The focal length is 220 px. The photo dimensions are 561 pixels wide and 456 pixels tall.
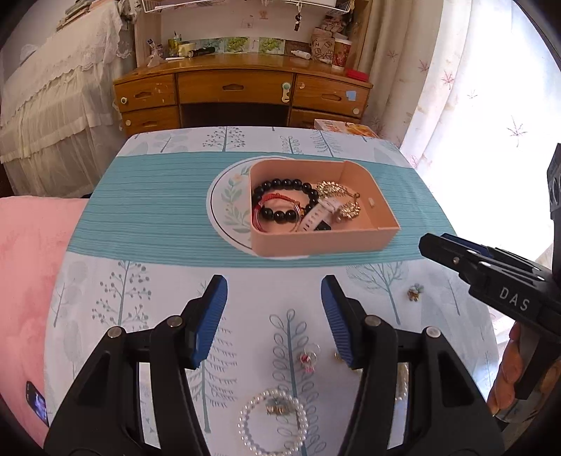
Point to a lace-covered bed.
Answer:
(53, 105)

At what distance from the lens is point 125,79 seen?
0.630 m

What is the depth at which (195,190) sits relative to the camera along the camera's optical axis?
0.295 meters

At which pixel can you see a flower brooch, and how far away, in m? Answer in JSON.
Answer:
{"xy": [416, 292], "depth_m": 0.215}

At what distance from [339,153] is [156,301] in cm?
40.2

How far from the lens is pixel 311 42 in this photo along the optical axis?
1043 mm

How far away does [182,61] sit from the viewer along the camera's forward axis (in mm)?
803

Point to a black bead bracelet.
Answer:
(281,184)

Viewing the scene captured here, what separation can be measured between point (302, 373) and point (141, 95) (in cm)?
109.6

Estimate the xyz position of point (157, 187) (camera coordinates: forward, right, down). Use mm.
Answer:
(294, -180, -53)

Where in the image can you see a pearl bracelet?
[272,421]

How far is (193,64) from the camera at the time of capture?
2.324ft

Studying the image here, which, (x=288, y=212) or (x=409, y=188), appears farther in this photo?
(x=409, y=188)

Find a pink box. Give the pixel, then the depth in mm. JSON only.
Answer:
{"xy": [316, 242], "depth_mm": 227}

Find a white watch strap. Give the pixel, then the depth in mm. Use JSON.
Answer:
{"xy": [317, 214], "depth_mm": 220}

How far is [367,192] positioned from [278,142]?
204mm

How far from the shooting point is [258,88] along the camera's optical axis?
0.774m

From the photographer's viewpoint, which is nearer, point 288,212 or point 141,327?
point 141,327

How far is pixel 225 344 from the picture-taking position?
0.175m

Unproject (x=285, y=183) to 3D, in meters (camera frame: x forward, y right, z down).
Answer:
(0.306, 0.015, -0.056)

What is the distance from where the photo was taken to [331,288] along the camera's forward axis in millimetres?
95

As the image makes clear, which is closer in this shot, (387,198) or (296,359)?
(296,359)

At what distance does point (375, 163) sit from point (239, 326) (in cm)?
39.1
